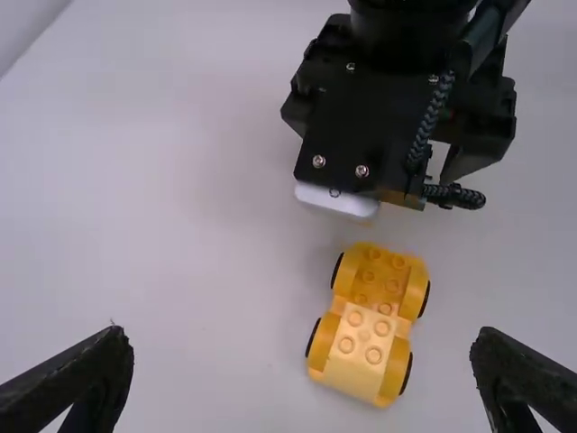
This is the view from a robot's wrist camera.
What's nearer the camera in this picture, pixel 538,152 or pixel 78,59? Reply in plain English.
Pixel 538,152 is in front.

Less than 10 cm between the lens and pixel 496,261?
no

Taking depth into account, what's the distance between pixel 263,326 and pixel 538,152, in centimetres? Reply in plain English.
It's about 26.1 cm.

